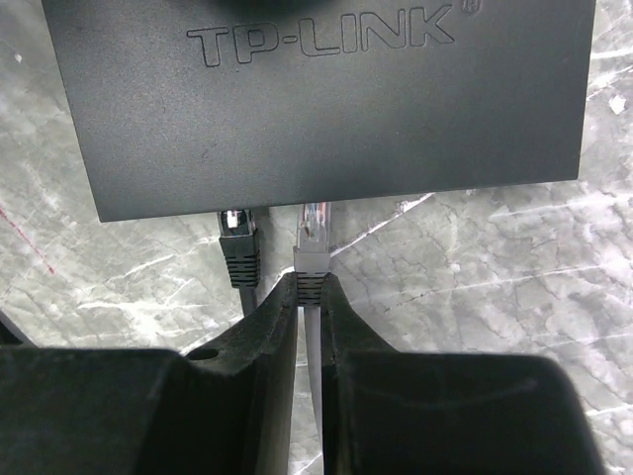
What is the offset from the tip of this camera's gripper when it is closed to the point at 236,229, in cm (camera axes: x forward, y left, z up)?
(-0.8, 2.6, 2.1)

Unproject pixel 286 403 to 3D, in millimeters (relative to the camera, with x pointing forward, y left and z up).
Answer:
(79, 8, -34)

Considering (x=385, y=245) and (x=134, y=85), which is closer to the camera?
(x=134, y=85)

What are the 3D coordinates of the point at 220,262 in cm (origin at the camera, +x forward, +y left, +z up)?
(16.0, 4.3, -1.1)

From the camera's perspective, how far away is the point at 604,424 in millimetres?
185

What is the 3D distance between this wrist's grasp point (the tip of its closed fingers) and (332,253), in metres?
0.02

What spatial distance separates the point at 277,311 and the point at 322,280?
34mm

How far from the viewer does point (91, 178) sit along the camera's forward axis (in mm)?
126

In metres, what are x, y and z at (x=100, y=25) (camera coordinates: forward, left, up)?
(0.112, 0.065, 0.061)

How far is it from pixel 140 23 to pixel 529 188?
14.6cm

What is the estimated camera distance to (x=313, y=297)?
135 mm

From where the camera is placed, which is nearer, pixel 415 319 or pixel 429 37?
pixel 429 37

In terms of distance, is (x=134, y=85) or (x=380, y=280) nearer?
(x=134, y=85)

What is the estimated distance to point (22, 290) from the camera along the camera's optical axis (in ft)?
0.54

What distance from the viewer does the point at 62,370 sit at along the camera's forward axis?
0.03 m

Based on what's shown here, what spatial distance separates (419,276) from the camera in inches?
6.39

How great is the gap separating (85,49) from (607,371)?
0.790 feet

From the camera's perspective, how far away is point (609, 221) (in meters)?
0.15

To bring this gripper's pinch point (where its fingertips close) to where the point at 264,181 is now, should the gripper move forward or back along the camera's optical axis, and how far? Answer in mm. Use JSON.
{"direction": "back", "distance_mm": 23}

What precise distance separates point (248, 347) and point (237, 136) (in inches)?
2.75

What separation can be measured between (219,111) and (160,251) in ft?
0.23

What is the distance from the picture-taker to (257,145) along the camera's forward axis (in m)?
0.12

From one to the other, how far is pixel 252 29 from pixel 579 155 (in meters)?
0.11

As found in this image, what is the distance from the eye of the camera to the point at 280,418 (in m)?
0.07

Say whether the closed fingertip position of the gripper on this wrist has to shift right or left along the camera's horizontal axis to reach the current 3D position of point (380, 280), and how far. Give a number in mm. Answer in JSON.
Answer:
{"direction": "right", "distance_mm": 29}
